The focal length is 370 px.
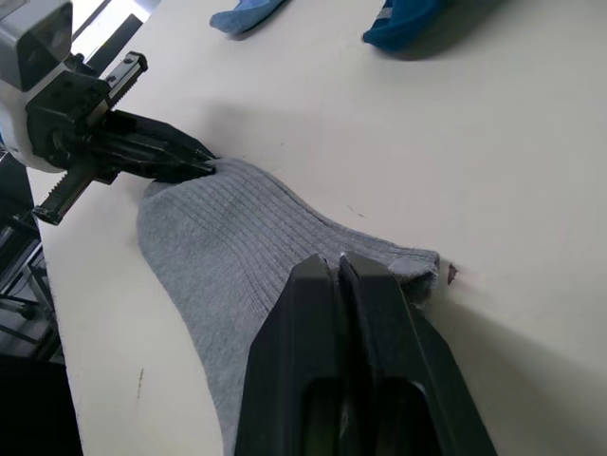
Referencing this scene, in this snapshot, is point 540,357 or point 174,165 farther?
point 174,165

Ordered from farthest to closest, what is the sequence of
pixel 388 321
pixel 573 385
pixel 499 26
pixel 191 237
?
pixel 191 237 > pixel 499 26 > pixel 573 385 > pixel 388 321

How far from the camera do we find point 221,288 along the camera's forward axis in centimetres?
16.6

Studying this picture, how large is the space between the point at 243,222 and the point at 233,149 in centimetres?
7.3

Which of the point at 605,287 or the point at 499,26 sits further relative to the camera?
the point at 499,26

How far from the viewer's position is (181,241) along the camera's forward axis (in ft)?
0.660

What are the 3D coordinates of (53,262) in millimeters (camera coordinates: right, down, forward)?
(-217, 32, 318)

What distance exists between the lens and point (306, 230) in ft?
0.511

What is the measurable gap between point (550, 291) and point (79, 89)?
9.89 inches

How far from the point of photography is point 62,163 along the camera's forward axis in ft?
0.754

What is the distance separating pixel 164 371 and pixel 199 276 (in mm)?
46

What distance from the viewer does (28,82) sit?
19.3 centimetres

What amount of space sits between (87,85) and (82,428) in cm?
19.1

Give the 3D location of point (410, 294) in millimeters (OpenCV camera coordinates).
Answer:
(34, 22, 117)

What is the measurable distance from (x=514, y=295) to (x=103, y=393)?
0.644 feet

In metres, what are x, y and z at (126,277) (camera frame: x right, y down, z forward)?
(-0.112, 0.033, 0.234)

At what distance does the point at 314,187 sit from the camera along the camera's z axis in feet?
0.564

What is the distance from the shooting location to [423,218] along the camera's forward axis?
0.432ft

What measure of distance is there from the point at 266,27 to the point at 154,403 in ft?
0.940

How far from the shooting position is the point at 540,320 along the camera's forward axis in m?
0.100

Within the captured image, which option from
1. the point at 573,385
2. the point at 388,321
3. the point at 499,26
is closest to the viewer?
the point at 388,321

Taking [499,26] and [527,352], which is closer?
[527,352]

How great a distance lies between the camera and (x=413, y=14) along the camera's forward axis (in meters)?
0.167
